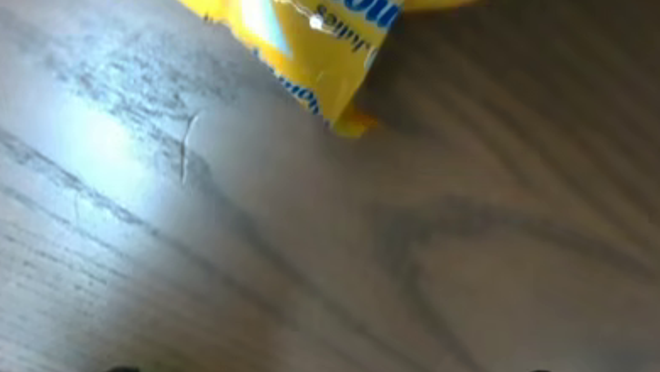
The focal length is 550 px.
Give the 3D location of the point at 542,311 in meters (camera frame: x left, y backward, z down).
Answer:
(-0.079, -0.204, 0.047)

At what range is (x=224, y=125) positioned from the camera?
16.8 centimetres

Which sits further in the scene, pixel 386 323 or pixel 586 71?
pixel 386 323

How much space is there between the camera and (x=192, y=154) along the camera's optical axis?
171 millimetres

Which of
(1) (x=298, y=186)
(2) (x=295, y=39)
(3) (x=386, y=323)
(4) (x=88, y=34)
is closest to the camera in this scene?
(2) (x=295, y=39)

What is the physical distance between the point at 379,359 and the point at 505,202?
78 millimetres

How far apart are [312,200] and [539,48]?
82 mm

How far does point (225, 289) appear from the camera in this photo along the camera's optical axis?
19.4 centimetres

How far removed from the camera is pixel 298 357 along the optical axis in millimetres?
209

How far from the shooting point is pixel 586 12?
156 millimetres

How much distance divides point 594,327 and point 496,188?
2.98 inches

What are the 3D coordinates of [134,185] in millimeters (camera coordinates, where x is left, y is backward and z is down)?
(63, -175, 0)

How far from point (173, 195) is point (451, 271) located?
9.9 centimetres

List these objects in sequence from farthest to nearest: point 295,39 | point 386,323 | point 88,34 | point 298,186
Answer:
point 386,323 → point 298,186 → point 88,34 → point 295,39

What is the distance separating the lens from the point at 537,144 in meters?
0.174

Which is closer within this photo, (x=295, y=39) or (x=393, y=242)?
(x=295, y=39)

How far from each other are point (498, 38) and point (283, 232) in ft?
0.296

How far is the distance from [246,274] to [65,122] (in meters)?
0.076

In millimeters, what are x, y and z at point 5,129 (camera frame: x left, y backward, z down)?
(98, -166, -17)

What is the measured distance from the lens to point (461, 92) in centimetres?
16.5

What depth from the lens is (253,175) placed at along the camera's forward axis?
0.175 metres

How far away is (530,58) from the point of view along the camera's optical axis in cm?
16.2
